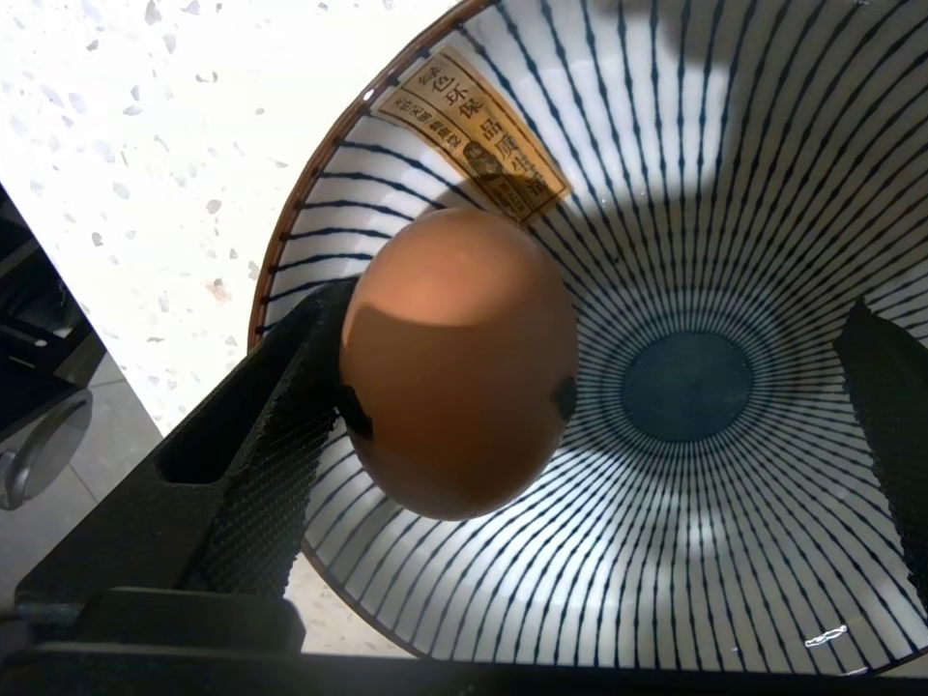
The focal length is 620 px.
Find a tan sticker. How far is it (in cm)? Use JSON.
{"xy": [448, 104], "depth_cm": 11.2}
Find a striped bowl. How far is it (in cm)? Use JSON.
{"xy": [822, 153], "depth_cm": 11.9}
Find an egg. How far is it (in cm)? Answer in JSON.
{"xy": [460, 341], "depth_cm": 9.3}
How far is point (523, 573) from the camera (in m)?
0.164
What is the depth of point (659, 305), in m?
0.136
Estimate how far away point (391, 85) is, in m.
0.109
